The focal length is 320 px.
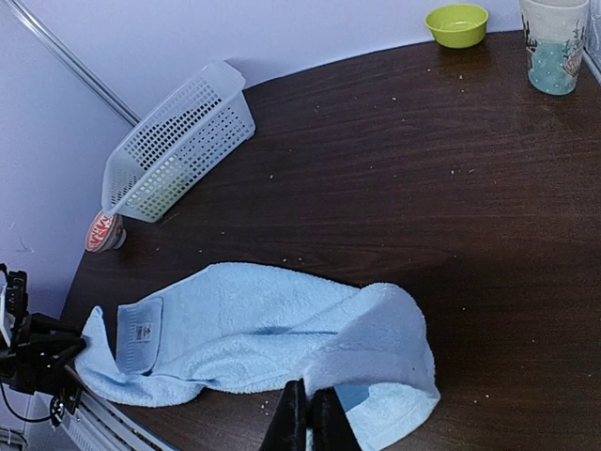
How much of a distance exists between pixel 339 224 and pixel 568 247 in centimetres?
26.2

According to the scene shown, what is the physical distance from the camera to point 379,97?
0.466 m

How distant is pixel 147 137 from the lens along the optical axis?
2.172ft

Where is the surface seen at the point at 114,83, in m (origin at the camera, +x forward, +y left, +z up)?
(0.773, 0.573, 0.421)

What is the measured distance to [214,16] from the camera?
55.8 centimetres

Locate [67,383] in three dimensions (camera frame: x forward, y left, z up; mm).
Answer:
(466, 486, -327)

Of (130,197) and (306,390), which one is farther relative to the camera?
(130,197)

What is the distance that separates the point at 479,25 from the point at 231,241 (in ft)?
1.672

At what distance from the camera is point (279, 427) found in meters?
0.065

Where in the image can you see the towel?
[254,329]

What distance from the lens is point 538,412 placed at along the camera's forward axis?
18.5 centimetres

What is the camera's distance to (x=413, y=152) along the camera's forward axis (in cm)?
38.4

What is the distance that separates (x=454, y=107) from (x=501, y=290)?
0.261m

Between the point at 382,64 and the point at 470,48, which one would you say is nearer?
the point at 470,48

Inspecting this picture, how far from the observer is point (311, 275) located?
0.363 m

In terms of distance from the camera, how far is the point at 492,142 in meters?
0.335

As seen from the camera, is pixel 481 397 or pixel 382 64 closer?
pixel 481 397

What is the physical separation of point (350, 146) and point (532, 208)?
0.257 meters
